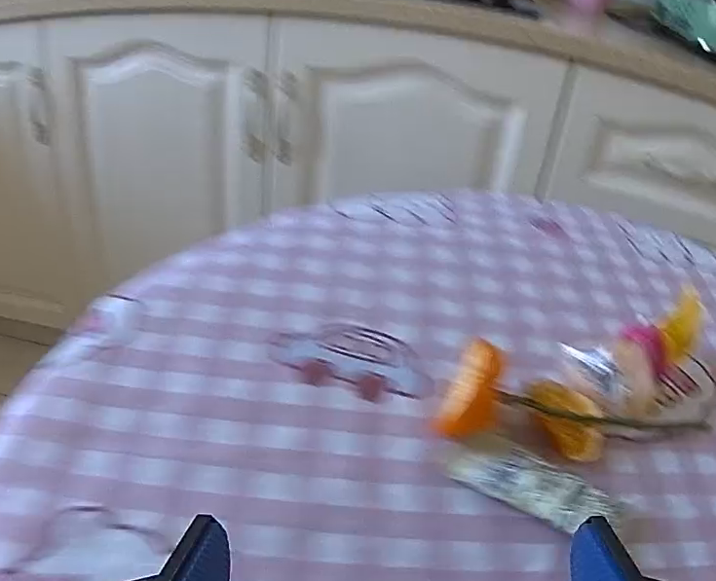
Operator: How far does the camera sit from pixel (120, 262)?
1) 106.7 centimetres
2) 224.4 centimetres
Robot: 1)
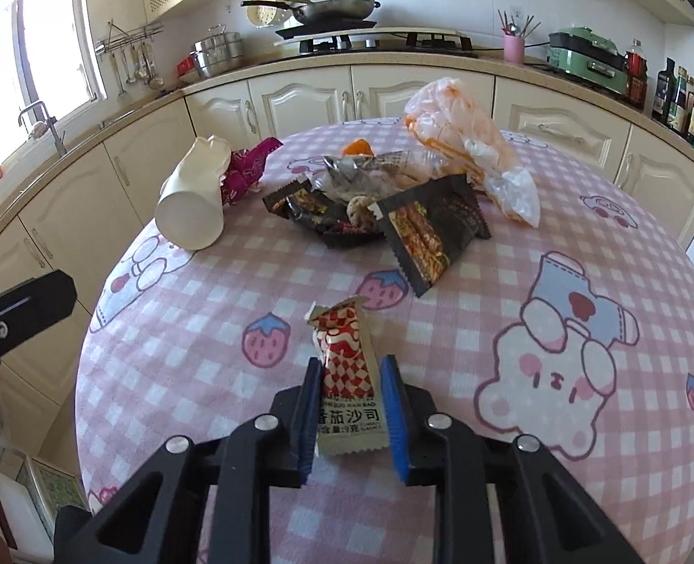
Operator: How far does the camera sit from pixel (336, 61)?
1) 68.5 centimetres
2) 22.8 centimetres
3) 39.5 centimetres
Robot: 1)
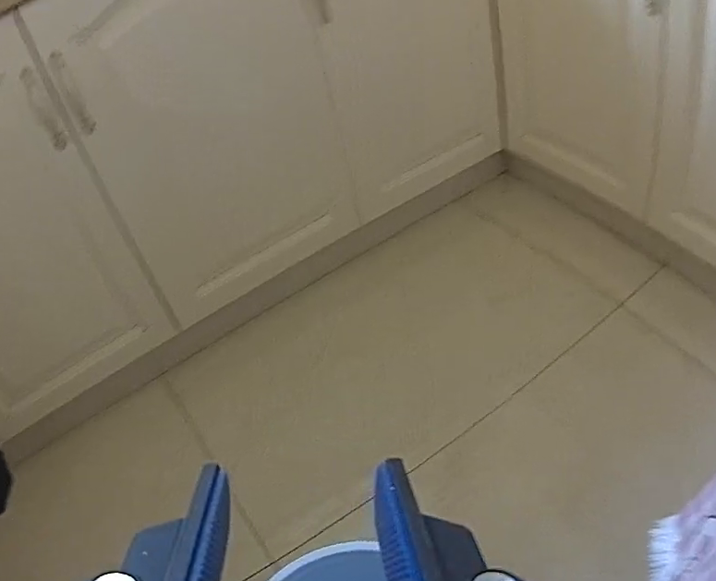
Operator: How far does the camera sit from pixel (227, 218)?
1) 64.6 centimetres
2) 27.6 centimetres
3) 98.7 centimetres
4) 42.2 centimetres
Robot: 3)
